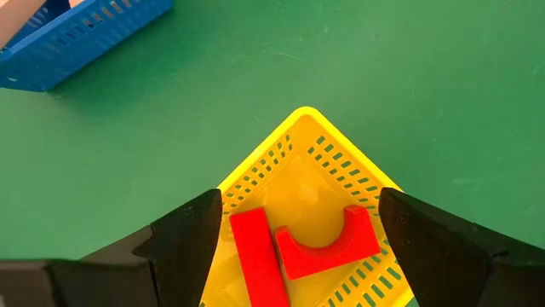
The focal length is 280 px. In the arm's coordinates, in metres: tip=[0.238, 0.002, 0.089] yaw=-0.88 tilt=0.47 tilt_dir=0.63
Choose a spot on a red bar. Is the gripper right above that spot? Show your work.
Red bar: pixel (267, 293)
Going straight down, the gripper lands at: (285, 198)
Gap right in the image: about -0.013 m
Gap up in the image: about -0.063 m
Image right, in the arm's axes = (cos(yaw), sin(yaw)) = (cos(-0.88), sin(-0.88)) = (0.637, -0.771)
Image up, in the arm's axes = (-sin(yaw), cos(yaw)) = (0.771, 0.637)
Move = gap right * image right + gap up * image up = -0.013 * (0.637, -0.771) + (-0.063) * (0.771, 0.637) = (-0.057, -0.030) m
New position = tip + move = (0.238, 0.002) + (-0.057, -0.030) = (0.181, -0.028) m
Length of the move = sqrt((-0.057)^2 + (-0.030)^2) = 0.064 m
Lined up (within 0.02 m)? 0.064 >= 0.02, so no
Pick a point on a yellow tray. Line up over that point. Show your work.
Yellow tray: pixel (305, 175)
Going straight down, the gripper lands at: (285, 198)
Gap right in the image: about 0.014 m
Gap up in the image: about 0.017 m
Image right, in the arm's axes = (cos(yaw), sin(yaw)) = (cos(-0.88), sin(-0.88)) = (0.637, -0.771)
Image up, in the arm's axes = (-sin(yaw), cos(yaw)) = (0.771, 0.637)
Move = gap right * image right + gap up * image up = 0.014 * (0.637, -0.771) + 0.017 * (0.771, 0.637) = (0.022, 0.000) m
New position = tip + move = (0.238, 0.002) + (0.022, 0.000) = (0.260, 0.002) m
Length of the move = sqrt(0.022^2 + 0.000^2) = 0.022 m
Lined up before the move (within 0.02 m)? 0.022 >= 0.02, so no
